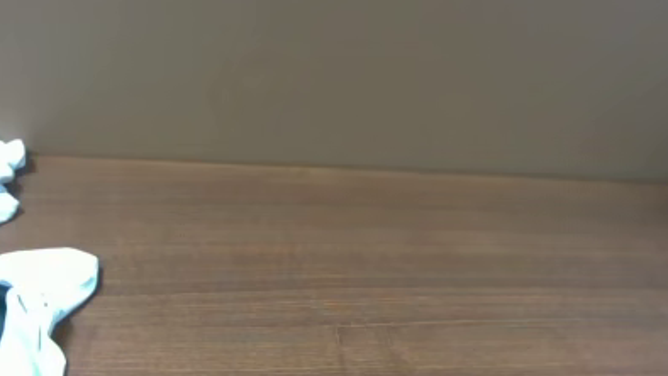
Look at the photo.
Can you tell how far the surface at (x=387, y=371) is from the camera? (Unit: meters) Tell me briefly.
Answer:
In camera coordinates, the surface at (x=387, y=371) has a depth of 0.353 meters.
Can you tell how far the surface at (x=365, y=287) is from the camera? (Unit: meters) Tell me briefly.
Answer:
In camera coordinates, the surface at (x=365, y=287) has a depth of 0.435 meters.
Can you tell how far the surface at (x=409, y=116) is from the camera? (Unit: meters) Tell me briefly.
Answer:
In camera coordinates, the surface at (x=409, y=116) has a depth of 0.621 meters.
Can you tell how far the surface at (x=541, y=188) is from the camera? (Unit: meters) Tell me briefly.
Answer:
In camera coordinates, the surface at (x=541, y=188) has a depth of 0.655 meters.
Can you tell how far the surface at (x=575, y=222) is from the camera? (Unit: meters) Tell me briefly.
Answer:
In camera coordinates, the surface at (x=575, y=222) has a depth of 0.587 meters.
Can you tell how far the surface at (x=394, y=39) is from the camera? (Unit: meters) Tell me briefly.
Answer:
In camera coordinates, the surface at (x=394, y=39) has a depth of 0.574 meters.
